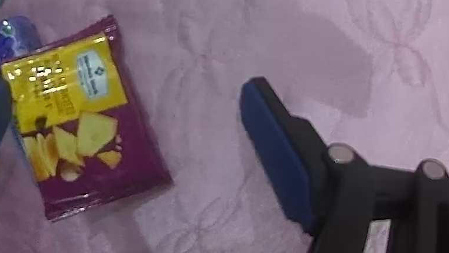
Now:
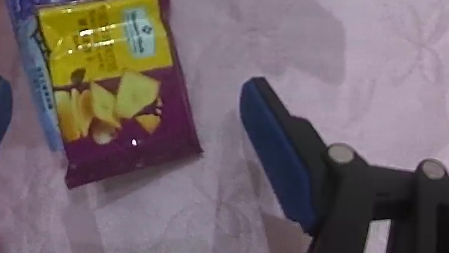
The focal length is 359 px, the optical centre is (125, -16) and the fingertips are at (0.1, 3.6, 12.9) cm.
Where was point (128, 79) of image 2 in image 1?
[86, 120]
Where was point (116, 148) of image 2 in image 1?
[83, 185]
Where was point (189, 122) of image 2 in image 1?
[151, 156]
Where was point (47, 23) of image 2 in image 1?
[11, 75]
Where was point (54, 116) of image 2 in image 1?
[27, 157]
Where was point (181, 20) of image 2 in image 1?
[136, 57]
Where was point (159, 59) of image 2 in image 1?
[113, 99]
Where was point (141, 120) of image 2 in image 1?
[103, 157]
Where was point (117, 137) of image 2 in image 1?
[82, 174]
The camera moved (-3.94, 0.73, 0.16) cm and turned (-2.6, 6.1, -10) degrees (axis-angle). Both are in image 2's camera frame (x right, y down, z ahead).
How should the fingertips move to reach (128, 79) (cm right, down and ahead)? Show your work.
In image 1: (86, 120)
Lens distortion: small
With the camera's turn undone = (86, 120) rotated by (2.6, -6.1, 10) degrees = (26, 92)
Disparity in x = 26 - 128 = -102 px
Pixels from centre = 26 - 125 = -99 px
Depth = (focal length * move right - pixels from centre * move ahead) / disparity = (359 * (-3.94) - (-99) * 0.16) / (-102) = (-1414.46 - (-15.84)) / (-102) = -1398.62 / (-102) = 13.7 cm
Right of the camera = (x - centre x) * depth / focal length = (128 - 125) * 13.7 / 359 = 0.1 cm
Down from the camera = (y - centre y) * depth / focal length = (79 - (-16)) * 13.7 / 359 = 3.6 cm
Offset = (right, down, depth) - fingertips = (0.1, 3.6, 13.7) - (0.1, 3.6, 12.9) = (0.0, 0.0, 0.8) cm
Between the fingers? maybe
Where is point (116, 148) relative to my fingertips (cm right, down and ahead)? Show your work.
In image 1: (83, 185)
Lens distortion: too large to triangulate
Estimated depth ≈ 12.5 cm
Right of the camera ≈ -0.3 cm
Down from the camera ≈ 6.2 cm
Offset = (right, down, depth) - fingertips = (-0.3, 6.2, 12.5) - (0.1, 3.6, 12.9) = (-0.4, 2.6, -0.4) cm
Between the fingers? no
